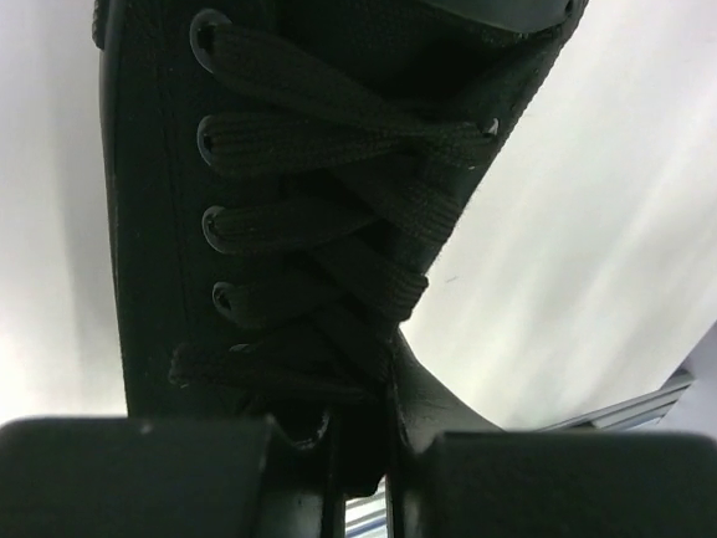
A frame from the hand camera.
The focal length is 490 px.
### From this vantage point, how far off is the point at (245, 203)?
By my estimate, the point at (245, 203) is 9.2 centimeters from the camera.

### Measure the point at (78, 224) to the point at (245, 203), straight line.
In the real scene, the point at (78, 224) and the point at (245, 203) are separated by 9.0 centimeters, point to point.

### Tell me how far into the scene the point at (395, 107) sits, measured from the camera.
In camera coordinates, the point at (395, 107) has a depth of 7.7 centimeters.

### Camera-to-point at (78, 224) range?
From where the picture was taken, the point at (78, 224) is about 15.3 centimeters away.

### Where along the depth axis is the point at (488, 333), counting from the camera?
The point at (488, 333) lies at roughly 31.4 centimeters from the camera.

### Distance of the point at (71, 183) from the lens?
The point at (71, 183) is at a depth of 14.4 centimeters.

